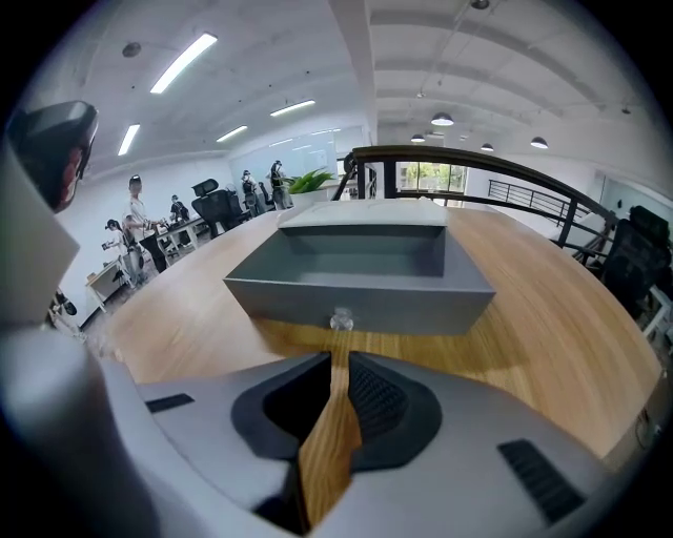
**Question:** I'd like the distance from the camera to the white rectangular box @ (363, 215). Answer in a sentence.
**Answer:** The distance from the camera to the white rectangular box @ (363, 215) is 22.3 centimetres.

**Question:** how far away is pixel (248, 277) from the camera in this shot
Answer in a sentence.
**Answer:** From the viewpoint of this photo, pixel (248, 277) is 16.3 centimetres away.

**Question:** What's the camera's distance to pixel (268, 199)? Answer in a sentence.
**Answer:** Measured from the camera, pixel (268, 199) is 482.7 centimetres away.

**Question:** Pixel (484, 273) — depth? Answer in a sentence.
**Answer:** The z-distance from the camera to pixel (484, 273) is 20.0 centimetres.

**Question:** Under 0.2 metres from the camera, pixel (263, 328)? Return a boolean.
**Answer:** True

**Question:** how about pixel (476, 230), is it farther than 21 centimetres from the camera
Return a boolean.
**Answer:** True

